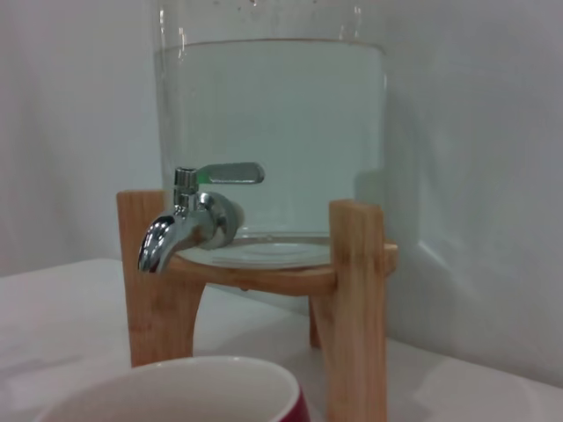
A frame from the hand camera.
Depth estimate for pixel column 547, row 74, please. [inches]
Approx. 14.4 inches.

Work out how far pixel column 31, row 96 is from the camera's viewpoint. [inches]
Approx. 33.6 inches.

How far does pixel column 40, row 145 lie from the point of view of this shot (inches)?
Approx. 33.9 inches.

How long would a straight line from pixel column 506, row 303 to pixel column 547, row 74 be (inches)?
Approx. 6.7 inches.

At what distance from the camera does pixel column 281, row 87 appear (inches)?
Approx. 12.0 inches.

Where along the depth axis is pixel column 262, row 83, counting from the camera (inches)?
Approx. 12.0 inches.

